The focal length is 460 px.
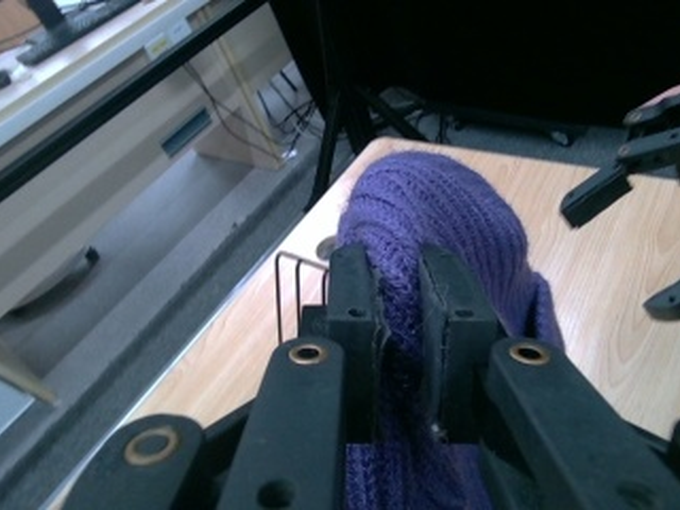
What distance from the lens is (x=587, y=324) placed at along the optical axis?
1.552ft

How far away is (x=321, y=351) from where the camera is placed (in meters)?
0.07

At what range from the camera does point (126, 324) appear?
1549mm

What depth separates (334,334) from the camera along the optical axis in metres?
0.08

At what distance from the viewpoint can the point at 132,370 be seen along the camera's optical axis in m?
1.41

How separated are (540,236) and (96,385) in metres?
1.37

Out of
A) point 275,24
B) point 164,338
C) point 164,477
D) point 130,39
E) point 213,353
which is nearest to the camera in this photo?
point 164,477

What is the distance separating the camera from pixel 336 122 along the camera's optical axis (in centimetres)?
162.0

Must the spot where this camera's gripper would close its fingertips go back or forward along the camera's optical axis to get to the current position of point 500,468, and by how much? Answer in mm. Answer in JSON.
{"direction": "back", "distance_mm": 45}

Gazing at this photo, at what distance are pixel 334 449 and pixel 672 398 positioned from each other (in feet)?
1.54

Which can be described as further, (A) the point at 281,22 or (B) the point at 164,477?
(A) the point at 281,22

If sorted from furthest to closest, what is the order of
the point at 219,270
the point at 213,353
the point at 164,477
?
the point at 219,270, the point at 213,353, the point at 164,477

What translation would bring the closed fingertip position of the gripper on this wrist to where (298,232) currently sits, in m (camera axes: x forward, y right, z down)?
(0.591, -0.074, -0.041)

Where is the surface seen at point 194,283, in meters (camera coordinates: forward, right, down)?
(1.582, -0.498, 0.098)

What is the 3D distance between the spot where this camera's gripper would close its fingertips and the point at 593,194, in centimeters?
20.2

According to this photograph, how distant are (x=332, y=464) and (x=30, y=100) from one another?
1433 millimetres

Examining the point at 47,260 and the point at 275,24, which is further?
the point at 275,24

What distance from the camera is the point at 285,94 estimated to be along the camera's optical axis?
220.1 cm

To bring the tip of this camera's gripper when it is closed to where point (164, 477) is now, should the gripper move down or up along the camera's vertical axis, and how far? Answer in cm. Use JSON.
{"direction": "down", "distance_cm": 1.7}

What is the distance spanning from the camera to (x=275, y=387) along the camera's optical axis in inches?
2.51

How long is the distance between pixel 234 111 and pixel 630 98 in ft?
4.23

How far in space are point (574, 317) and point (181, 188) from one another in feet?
6.01

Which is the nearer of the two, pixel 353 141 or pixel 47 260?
pixel 47 260

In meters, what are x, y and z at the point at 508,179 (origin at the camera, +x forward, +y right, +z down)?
(0.647, 0.238, -0.106)

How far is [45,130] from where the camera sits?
1210 millimetres

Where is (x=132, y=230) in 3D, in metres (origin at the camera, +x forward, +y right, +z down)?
(1.910, -0.856, -0.101)

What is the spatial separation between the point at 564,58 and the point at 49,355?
1891mm
